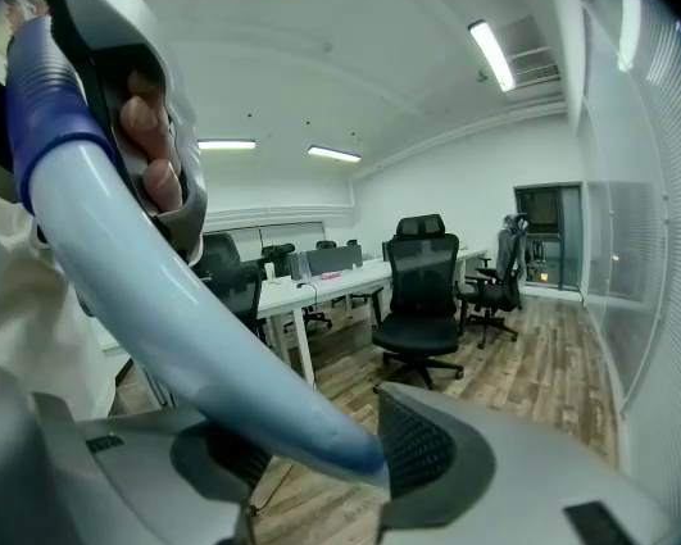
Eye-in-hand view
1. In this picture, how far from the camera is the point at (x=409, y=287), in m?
1.60 m
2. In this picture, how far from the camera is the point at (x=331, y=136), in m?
4.14 m
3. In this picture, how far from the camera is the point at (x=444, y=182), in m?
3.81 m
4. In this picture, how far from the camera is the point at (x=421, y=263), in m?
1.58 m
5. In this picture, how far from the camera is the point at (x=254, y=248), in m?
4.86 m
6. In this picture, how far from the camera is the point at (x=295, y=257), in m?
1.73 m
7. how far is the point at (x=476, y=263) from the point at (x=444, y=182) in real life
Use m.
1.81 m
